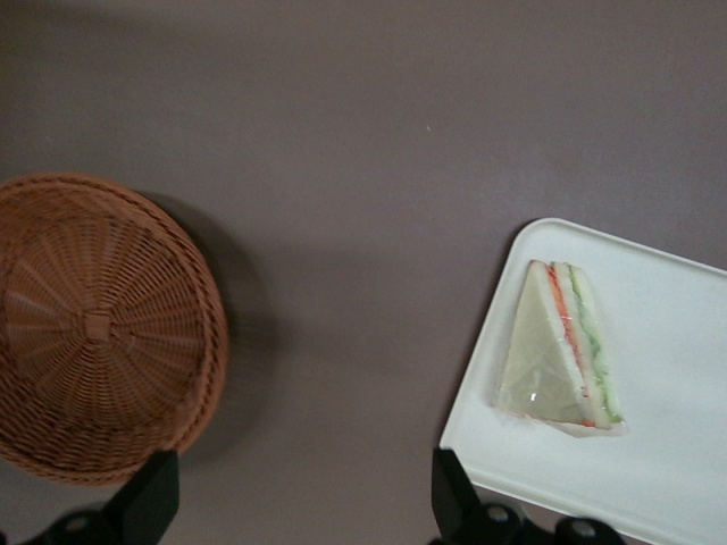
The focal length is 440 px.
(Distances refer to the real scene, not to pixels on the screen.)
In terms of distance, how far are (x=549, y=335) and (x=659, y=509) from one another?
21.7 cm

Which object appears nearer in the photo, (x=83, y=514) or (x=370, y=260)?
(x=83, y=514)

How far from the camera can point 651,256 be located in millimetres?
391

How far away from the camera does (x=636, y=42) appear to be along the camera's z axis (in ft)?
1.221

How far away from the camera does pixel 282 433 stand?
1.460 feet

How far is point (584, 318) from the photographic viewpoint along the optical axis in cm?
37.1

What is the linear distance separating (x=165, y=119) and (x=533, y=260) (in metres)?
0.369

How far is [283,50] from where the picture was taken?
400 millimetres

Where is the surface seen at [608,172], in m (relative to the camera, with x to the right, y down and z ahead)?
(0.213, -0.093, 0.386)

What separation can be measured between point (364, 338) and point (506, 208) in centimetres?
17.9

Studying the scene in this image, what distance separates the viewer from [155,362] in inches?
16.94

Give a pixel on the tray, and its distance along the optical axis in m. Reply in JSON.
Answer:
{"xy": [669, 454], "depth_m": 0.410}

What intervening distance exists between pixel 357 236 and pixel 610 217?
22.8cm

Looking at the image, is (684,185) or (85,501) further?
(85,501)

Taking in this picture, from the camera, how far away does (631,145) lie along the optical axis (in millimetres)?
382

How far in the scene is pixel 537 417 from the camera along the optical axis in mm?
394

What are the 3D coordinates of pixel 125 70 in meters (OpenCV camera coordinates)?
(-0.229, -0.197, 0.416)

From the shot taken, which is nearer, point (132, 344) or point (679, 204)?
point (679, 204)
